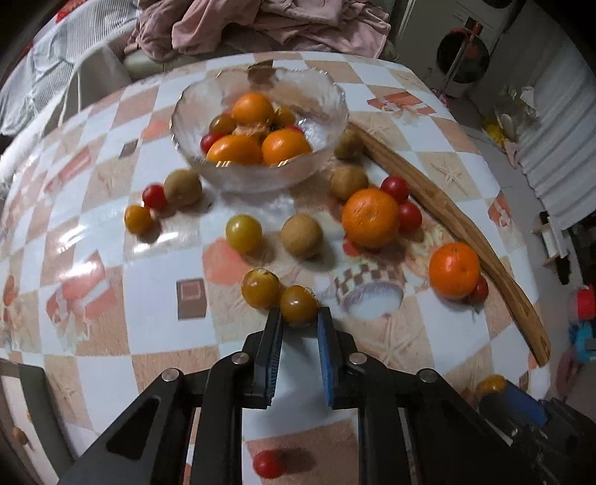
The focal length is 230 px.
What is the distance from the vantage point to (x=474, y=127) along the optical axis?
1.244 m

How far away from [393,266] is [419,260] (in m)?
0.024

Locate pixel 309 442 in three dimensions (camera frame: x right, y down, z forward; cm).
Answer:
(0.6, 11.3, 10.5)

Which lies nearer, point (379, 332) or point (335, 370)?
point (335, 370)

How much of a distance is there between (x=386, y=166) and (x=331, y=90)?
3.01 inches

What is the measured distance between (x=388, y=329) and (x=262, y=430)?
0.100 meters

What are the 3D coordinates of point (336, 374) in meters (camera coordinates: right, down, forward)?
(0.013, 0.042, 0.073)

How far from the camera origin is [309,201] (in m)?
0.160

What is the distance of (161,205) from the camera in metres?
0.141

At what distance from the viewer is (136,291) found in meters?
0.126

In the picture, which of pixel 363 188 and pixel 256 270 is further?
pixel 363 188

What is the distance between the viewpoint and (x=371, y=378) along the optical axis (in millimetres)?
67

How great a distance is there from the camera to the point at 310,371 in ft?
0.399

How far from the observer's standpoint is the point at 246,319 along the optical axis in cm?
12.9

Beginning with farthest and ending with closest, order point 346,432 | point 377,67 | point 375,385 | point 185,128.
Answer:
point 377,67 → point 185,128 → point 346,432 → point 375,385

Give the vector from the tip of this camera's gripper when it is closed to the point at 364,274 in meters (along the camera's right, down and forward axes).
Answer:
(0.042, -0.022, 0.014)

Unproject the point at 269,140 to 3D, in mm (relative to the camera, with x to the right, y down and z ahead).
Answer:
(-20, -74, 136)

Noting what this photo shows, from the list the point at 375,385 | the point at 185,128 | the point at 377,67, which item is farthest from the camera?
the point at 377,67

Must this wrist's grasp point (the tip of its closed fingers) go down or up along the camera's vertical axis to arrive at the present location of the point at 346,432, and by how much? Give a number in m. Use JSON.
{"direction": "down", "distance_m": 0.075}

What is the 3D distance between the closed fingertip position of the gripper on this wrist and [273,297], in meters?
0.021

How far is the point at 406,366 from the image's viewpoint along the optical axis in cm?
12.5

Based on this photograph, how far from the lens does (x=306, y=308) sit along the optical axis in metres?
0.116

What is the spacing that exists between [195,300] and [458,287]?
16.6cm

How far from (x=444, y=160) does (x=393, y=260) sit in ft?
0.469

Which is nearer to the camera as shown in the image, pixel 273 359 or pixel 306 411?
pixel 273 359

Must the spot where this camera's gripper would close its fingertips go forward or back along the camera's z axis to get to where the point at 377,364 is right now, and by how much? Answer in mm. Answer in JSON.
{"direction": "back", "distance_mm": 56}
